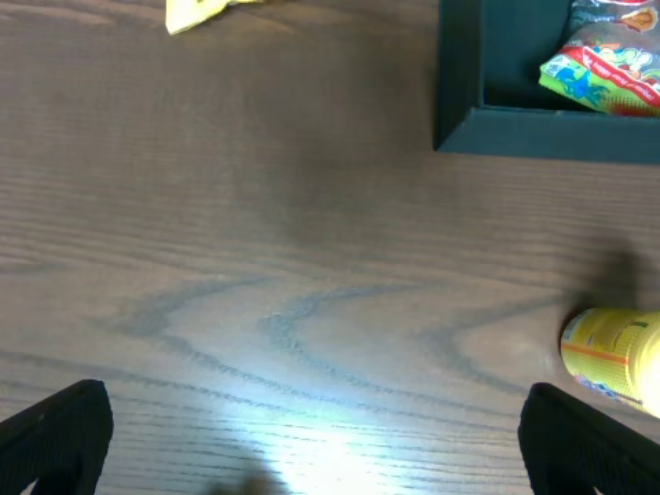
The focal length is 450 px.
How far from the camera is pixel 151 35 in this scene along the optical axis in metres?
0.32

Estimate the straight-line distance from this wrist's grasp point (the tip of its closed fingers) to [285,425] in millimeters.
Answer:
224

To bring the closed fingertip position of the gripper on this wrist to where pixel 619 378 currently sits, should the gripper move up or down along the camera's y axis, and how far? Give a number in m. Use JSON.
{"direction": "down", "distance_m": 0.036}

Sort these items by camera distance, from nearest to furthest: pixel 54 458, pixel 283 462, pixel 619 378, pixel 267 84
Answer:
pixel 54 458, pixel 619 378, pixel 283 462, pixel 267 84

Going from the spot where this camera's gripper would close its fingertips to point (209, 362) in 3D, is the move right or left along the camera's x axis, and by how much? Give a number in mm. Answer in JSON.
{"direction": "left", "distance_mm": 78}

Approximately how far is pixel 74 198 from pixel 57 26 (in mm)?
131

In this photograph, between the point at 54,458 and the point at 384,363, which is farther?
the point at 384,363

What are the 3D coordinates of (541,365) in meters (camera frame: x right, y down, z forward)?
(0.143, 0.080, 0.308)

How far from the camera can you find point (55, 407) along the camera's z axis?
76 mm

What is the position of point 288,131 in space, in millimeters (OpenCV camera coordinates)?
(-30, -83, 317)

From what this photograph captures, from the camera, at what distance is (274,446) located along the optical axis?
0.981ft

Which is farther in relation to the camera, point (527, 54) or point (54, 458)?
point (527, 54)

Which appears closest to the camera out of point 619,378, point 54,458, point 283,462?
point 54,458

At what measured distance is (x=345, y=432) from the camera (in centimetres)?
30.1

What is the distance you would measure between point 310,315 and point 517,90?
0.710ft

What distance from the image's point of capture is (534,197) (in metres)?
0.32

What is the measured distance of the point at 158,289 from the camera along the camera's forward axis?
305 millimetres

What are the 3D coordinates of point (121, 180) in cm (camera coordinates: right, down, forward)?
(-14.9, -4.7, 31.1)

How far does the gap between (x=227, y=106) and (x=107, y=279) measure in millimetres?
149

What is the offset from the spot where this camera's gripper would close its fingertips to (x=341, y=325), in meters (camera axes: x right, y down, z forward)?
(0.013, 0.019, 0.212)

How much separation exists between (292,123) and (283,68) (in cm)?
4.1

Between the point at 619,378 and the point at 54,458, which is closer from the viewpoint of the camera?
the point at 54,458

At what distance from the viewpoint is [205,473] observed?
0.30 metres

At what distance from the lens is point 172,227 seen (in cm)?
30.9

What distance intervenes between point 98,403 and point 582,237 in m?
0.32

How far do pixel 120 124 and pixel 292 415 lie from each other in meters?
0.24

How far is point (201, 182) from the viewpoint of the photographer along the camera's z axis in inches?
12.29
